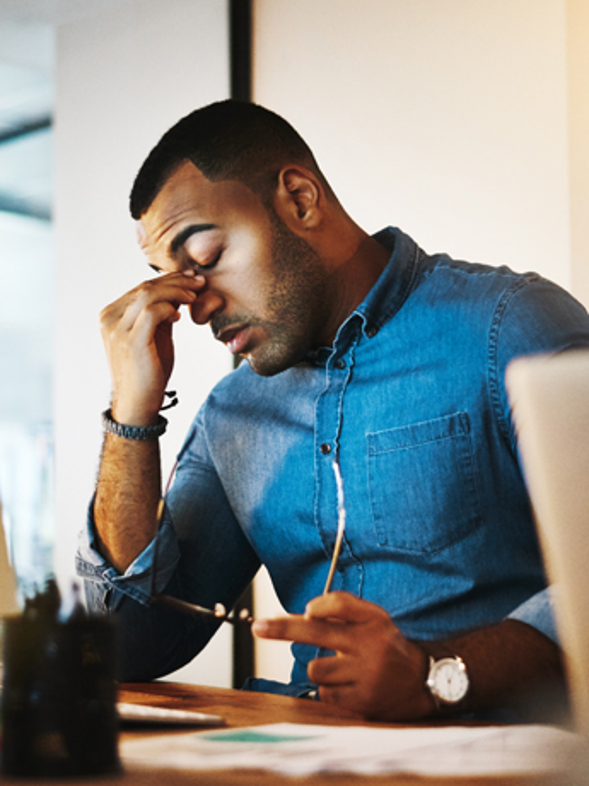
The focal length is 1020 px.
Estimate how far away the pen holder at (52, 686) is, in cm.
57.6
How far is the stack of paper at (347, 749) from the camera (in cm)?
69.4
